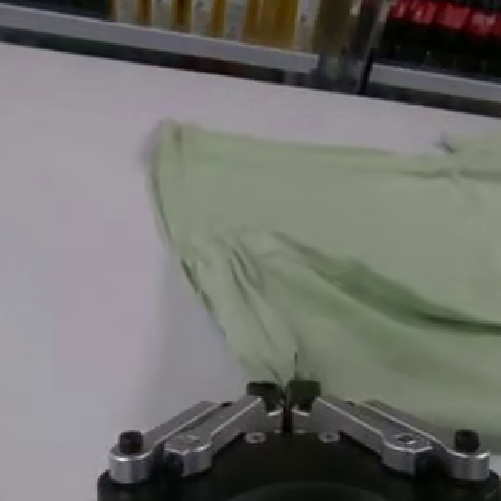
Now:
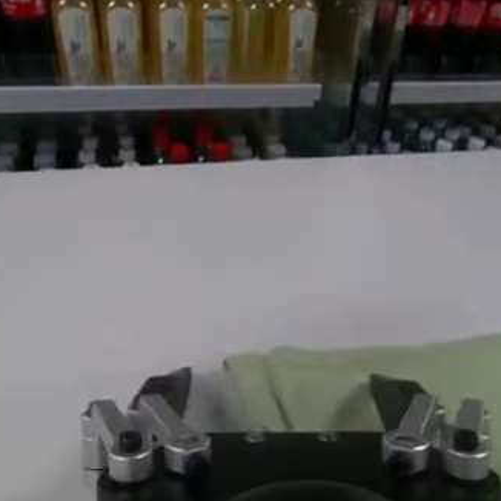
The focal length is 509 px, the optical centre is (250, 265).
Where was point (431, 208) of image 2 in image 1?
[327, 118]
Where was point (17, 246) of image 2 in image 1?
[57, 83]
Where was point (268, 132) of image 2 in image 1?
hidden
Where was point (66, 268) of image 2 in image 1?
[83, 96]
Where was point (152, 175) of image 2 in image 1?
[150, 69]
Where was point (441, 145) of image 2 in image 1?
hidden
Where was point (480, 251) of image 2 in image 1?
[342, 140]
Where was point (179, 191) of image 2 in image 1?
[164, 79]
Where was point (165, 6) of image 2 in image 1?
out of view
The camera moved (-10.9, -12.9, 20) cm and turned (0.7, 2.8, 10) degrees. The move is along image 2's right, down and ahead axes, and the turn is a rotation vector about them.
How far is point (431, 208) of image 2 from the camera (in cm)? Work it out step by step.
Same point in image 1: (327, 118)
Lens distortion: small
Corrected for the turn = (327, 118) rotated by (-0.7, -2.8, -10) degrees = (276, 117)
Shift in x = 276 - 431 = -155 px
Pixels from centre = 276 - 250 = 26 px
Depth = (focal length * move right - pixels from centre * move ahead) / shift = (509 * (-10.9) - 26 * 20) / (-155) = (-5548.1 - 520) / (-155) = -6068.1 / (-155) = 39.1 cm
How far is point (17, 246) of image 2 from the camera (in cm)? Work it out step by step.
Same point in image 1: (57, 83)
Lens distortion: small
Corrected for the turn = (57, 83) rotated by (-0.7, -2.8, -10) degrees = (0, 125)
Shift in y = 125 - 246 = -121 px
Pixels from centre = 125 - 265 = -140 px
Depth = (focal length * move down - pixels from centre * move ahead) / shift = (509 * (-12.9) - (-140) * 20) / (-121) = (-6566.1 - (-2800)) / (-121) = -3766.1 / (-121) = 31.1 cm
